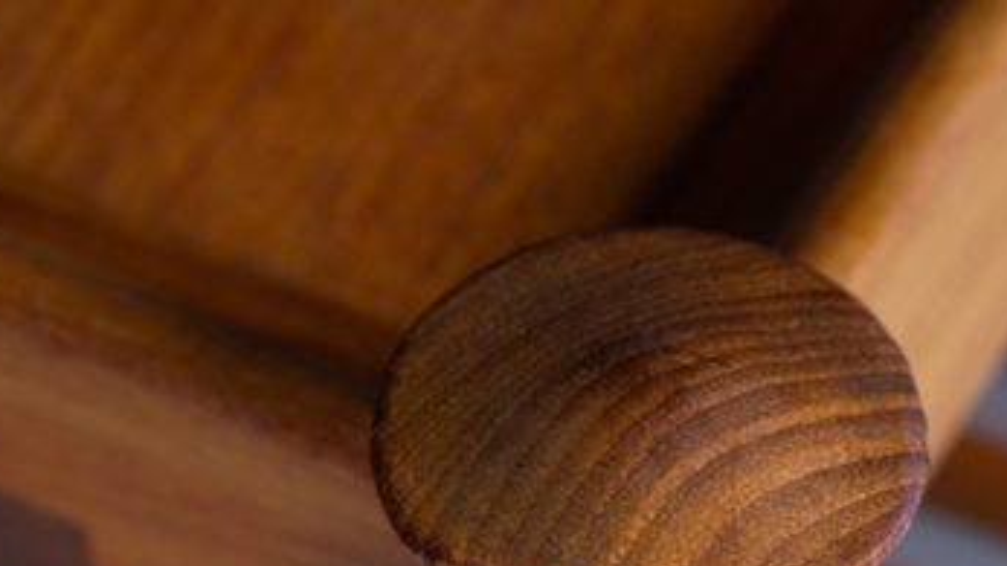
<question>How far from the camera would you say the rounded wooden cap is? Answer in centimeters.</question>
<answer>I'd say 38.5 centimetres.</answer>
